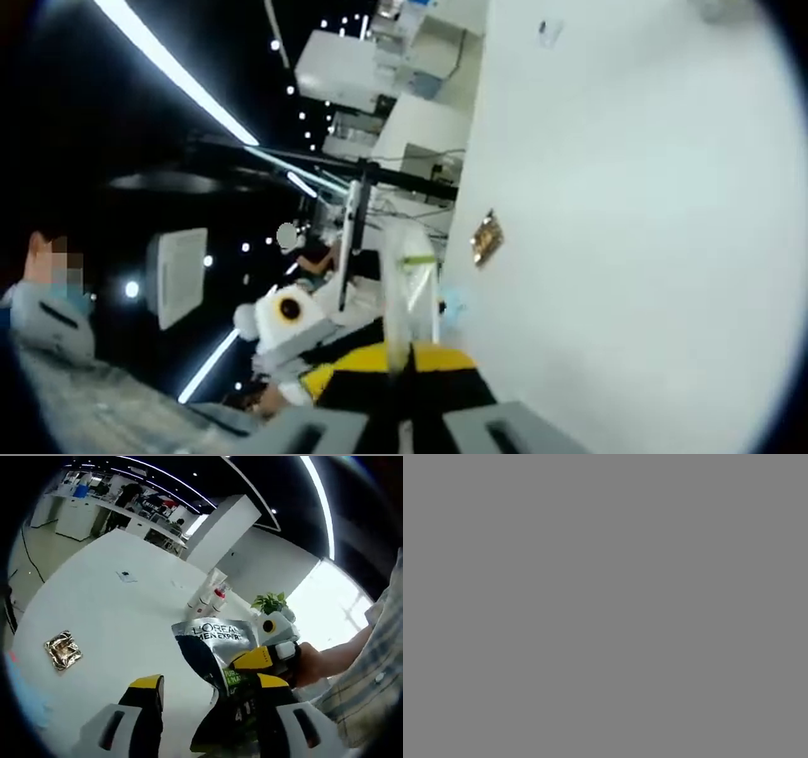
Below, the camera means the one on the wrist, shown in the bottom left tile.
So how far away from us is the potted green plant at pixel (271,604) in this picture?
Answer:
The camera is 1.049m from the potted green plant at pixel (271,604).
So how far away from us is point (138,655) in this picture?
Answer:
The camera is 0.221m from point (138,655).
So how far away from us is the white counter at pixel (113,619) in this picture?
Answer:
The camera is 0.232m from the white counter at pixel (113,619).
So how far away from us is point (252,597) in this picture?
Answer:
The camera is 2.844m from point (252,597).
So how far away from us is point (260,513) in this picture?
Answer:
The camera is 2.216m from point (260,513).
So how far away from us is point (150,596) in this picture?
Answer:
The camera is 0.386m from point (150,596).
